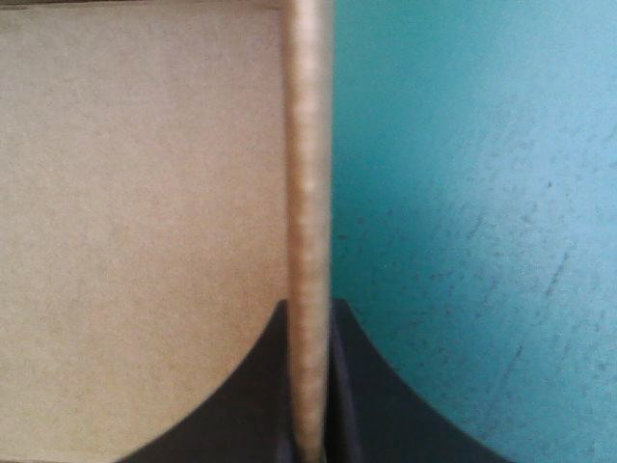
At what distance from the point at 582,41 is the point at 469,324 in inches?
6.68

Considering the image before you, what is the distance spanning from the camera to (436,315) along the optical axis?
271mm

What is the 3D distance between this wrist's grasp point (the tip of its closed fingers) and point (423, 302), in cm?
16.8

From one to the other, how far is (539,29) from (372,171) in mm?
125

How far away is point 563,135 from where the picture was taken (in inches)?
10.38

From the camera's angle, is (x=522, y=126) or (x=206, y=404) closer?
(x=206, y=404)

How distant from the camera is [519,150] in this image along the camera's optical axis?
0.271 meters

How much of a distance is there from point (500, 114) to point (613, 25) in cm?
7.4

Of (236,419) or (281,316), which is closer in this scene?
(236,419)

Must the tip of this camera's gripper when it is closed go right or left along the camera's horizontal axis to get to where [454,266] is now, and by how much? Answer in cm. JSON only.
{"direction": "right", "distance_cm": 8.3}

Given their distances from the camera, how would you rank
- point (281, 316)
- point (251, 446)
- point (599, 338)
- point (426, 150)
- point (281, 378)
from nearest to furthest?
point (251, 446) < point (281, 378) < point (281, 316) < point (599, 338) < point (426, 150)

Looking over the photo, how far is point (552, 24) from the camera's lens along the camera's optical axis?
0.907ft

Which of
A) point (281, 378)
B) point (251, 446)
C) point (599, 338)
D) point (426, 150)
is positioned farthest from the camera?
point (426, 150)

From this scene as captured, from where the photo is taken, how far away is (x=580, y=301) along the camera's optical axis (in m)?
0.246

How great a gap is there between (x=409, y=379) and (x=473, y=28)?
213mm

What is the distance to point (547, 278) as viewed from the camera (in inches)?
10.00

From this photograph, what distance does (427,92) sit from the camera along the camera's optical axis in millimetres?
297

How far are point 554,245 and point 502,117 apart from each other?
0.078 meters

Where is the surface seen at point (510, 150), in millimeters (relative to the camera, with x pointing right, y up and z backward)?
(115, 33, -273)

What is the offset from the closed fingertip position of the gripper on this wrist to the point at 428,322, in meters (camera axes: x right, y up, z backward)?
(0.068, -0.033, -0.150)

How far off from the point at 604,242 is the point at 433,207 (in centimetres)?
8.8

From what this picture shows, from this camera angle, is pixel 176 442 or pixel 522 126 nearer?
pixel 176 442

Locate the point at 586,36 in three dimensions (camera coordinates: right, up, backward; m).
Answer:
(0.156, 0.097, -0.268)

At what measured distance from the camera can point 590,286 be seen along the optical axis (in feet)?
0.807

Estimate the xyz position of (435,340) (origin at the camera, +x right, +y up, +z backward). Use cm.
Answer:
(7.2, -7.4, -26.9)

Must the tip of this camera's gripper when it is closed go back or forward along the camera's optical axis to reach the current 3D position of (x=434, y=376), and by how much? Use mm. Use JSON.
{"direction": "forward", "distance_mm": 144}

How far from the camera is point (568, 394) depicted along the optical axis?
241 mm
